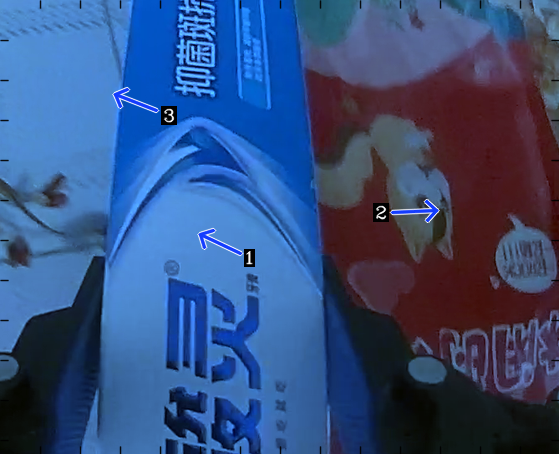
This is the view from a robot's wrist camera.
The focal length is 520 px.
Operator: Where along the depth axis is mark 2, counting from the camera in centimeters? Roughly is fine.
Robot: 18
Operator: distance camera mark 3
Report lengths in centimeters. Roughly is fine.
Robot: 15
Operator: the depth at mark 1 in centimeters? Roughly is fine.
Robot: 11
